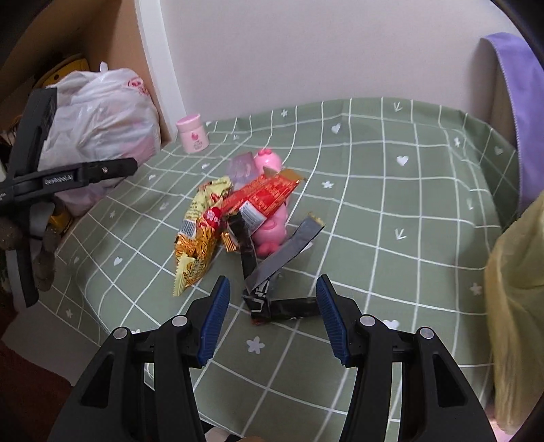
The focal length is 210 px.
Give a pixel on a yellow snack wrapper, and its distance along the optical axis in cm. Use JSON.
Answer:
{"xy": [198, 231], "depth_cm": 17.9}

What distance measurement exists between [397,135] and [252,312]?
268 millimetres

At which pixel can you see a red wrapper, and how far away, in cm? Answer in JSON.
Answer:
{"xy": [268, 196], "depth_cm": 17.1}

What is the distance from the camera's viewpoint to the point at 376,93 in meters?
0.244

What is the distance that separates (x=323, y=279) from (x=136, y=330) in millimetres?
175

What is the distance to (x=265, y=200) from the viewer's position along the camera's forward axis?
17.1cm

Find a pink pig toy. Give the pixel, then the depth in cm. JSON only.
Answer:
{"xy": [272, 228], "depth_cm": 18.7}

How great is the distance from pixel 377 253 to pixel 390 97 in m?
0.236

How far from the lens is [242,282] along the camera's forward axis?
180mm

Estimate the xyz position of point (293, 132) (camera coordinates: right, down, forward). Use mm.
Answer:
(36, -158, 319)

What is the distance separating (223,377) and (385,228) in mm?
206

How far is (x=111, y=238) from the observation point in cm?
23.5

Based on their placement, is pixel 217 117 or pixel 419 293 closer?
pixel 419 293

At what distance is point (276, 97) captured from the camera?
1.056 ft

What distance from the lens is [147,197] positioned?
28.5cm

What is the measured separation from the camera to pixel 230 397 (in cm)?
11.5

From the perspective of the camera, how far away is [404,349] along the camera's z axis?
61 millimetres

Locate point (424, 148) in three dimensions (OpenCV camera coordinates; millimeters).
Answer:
(192, -101, 199)

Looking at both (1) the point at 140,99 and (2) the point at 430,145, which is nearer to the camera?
(2) the point at 430,145

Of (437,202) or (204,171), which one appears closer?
(437,202)
